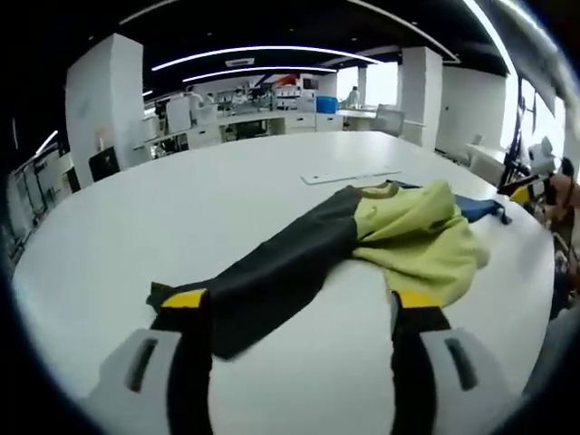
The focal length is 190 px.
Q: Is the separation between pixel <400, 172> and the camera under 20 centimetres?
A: no
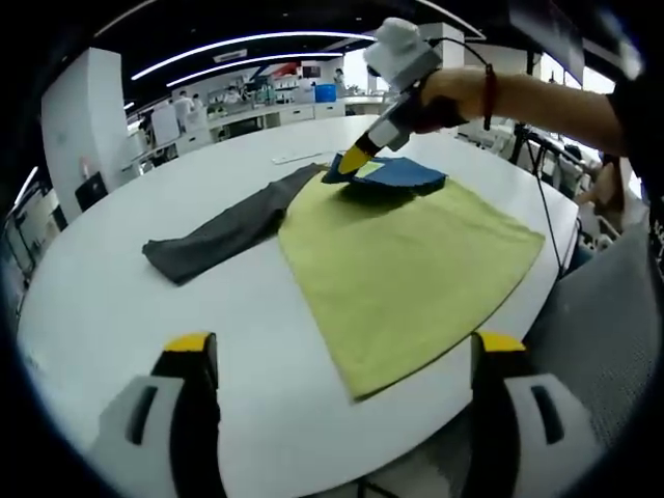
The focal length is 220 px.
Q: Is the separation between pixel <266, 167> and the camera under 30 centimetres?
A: no
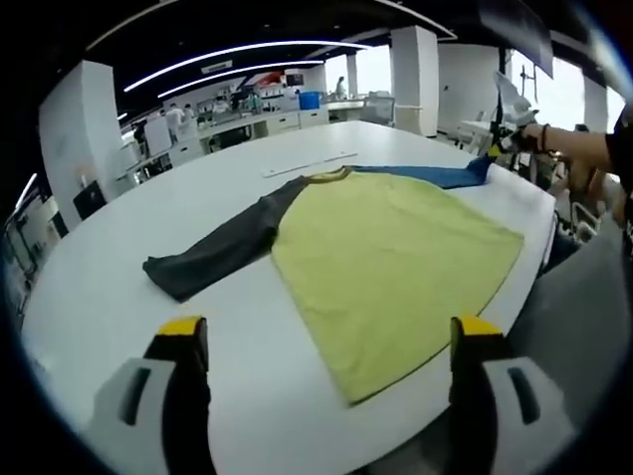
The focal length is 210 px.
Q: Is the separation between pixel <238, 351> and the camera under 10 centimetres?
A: no
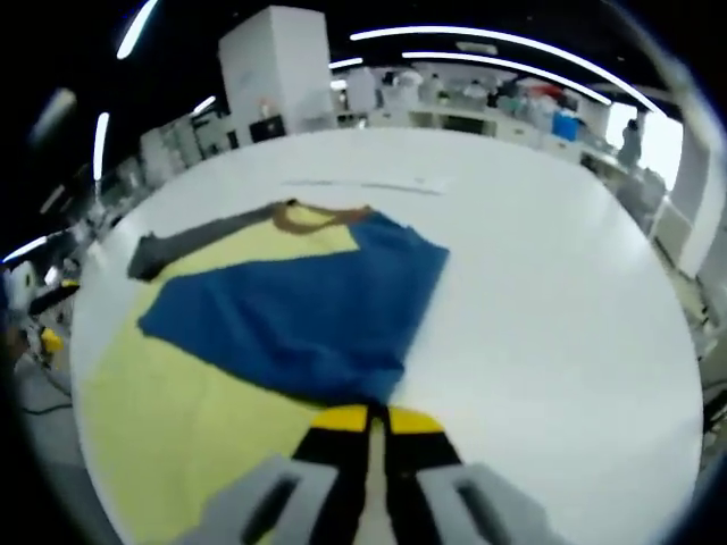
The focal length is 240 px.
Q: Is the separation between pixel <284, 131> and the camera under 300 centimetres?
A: yes
